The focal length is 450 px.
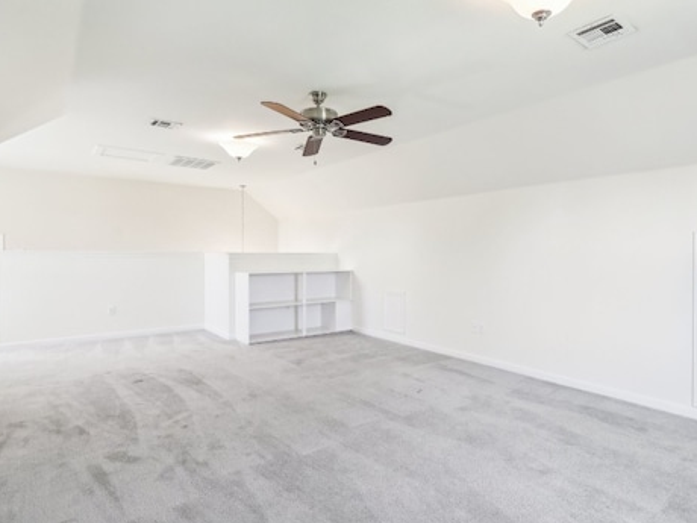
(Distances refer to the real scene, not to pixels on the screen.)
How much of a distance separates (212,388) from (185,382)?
0.42m

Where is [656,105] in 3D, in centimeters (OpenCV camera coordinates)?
(233, -118, 325)

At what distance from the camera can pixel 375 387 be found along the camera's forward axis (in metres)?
4.62

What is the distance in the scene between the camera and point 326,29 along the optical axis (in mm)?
2601

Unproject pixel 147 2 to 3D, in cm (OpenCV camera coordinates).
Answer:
(-103, -134, 236)

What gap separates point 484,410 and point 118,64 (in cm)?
391

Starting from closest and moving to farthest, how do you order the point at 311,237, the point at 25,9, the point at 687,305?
the point at 25,9 < the point at 687,305 < the point at 311,237

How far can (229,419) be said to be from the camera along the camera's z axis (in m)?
3.84

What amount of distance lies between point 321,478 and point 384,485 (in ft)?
1.28

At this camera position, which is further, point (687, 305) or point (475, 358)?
point (475, 358)

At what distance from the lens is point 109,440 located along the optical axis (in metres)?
3.46

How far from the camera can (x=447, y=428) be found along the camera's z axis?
3.55 meters

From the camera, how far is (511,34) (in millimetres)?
2582

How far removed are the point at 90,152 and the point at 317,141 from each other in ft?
12.1

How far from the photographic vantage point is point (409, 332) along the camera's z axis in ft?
21.6

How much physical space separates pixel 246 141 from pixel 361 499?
3603 millimetres

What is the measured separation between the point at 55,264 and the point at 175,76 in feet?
16.3

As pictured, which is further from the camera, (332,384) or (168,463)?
(332,384)

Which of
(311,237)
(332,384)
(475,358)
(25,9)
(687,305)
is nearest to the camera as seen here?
(25,9)

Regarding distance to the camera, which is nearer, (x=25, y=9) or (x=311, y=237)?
(x=25, y=9)

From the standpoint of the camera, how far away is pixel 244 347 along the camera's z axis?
21.5ft

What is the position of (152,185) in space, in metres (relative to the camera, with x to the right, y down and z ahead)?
(-3.51, -1.37, 8.33)

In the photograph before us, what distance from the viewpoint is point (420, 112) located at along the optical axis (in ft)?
13.3
